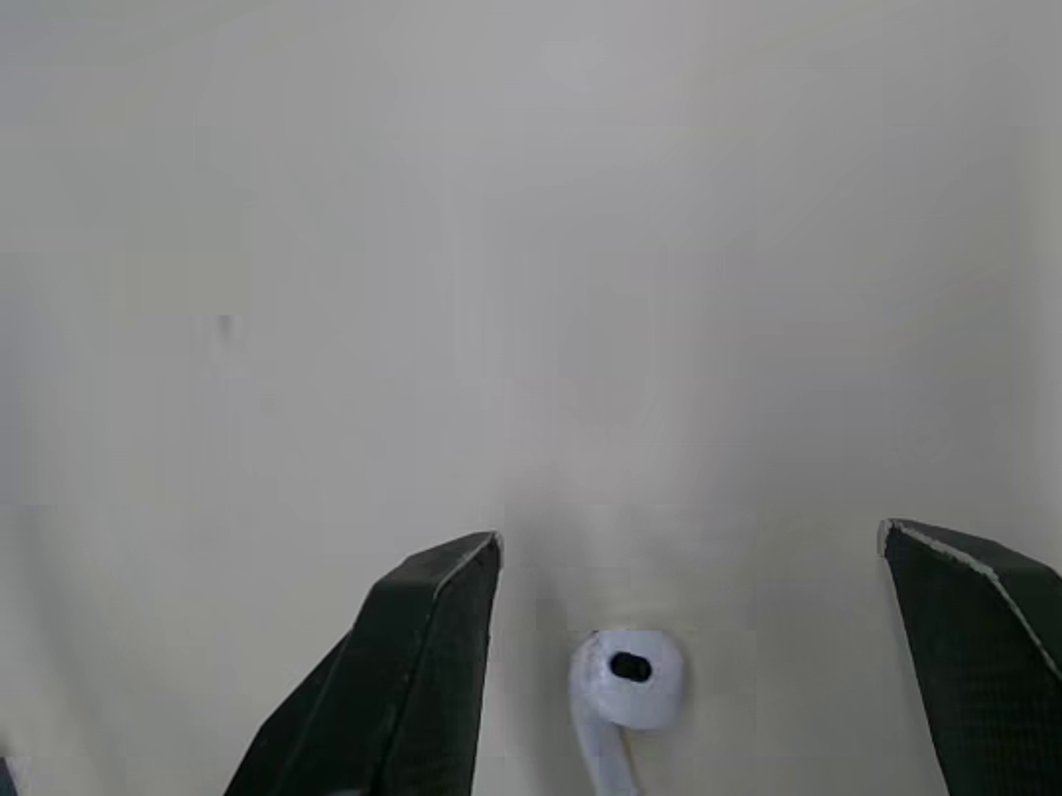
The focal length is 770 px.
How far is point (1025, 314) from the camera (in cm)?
10.9
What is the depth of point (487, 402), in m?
0.115
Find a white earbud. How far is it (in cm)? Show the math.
Pixel: (623, 670)
Edges: (574, 723), (670, 723)
Span in the image = 670 - 574 = 96 px
Real span ≈ 1.5 cm
Distance from the camera = focal length × real span / span in the image = 770 × 1.5 / 96 = 12.0 cm
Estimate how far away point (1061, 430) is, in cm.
11.1
